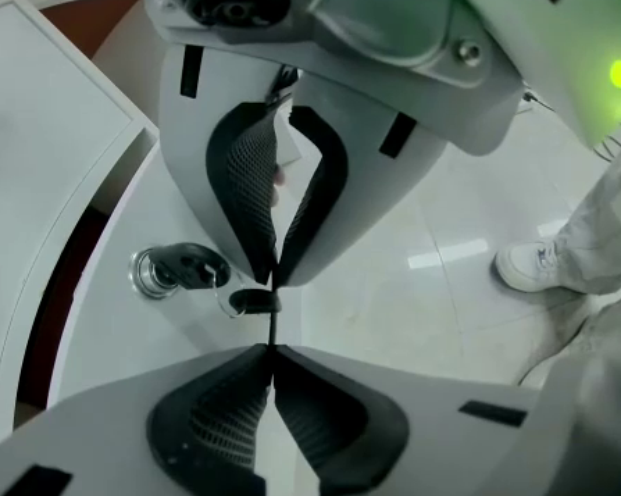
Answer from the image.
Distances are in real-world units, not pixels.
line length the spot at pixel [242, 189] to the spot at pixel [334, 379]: 9.4 cm
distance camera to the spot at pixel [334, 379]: 5.9 cm
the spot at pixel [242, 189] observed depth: 10.4 cm
